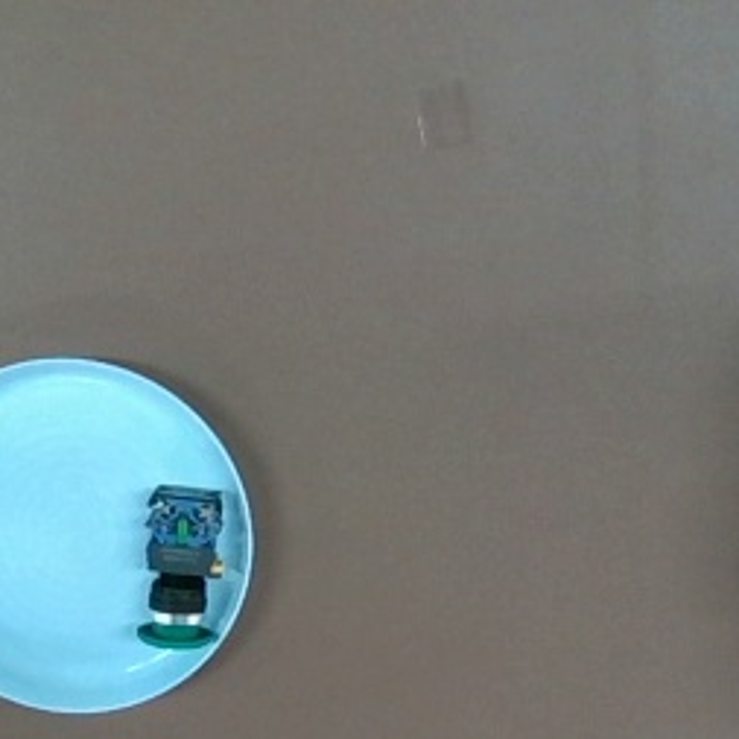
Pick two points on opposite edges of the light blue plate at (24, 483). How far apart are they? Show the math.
Actual span ≈ 18.0 cm
Edges: (71, 360), (71, 711)
Span in the image = 711 - 360 = 351 px
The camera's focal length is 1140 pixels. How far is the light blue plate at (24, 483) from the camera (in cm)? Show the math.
Distance = focal length · actual span / span in the image = 1140 · 18.0 / 351 = 58.5 cm
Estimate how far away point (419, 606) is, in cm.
58.6
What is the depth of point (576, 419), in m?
0.56
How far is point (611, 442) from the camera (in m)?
0.57
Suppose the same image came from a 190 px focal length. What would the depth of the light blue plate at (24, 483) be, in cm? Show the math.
Distance = focal length · actual span / span in the image = 190 · 18.0 / 351 = 9.7 cm
